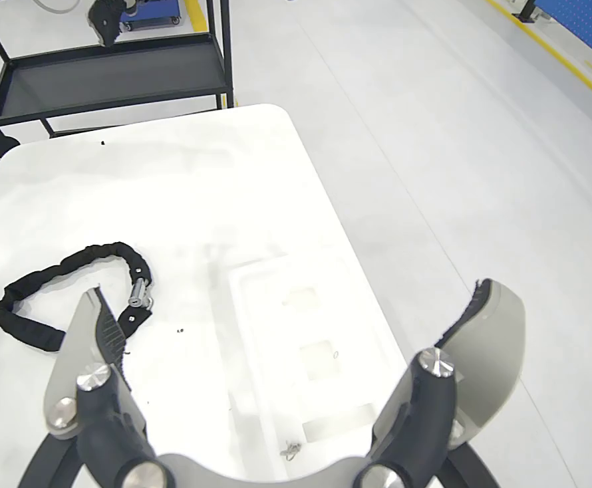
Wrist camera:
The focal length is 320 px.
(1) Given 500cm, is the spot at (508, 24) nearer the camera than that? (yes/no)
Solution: Yes
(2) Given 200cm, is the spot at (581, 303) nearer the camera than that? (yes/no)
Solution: Yes
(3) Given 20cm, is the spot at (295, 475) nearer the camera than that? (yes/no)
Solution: No
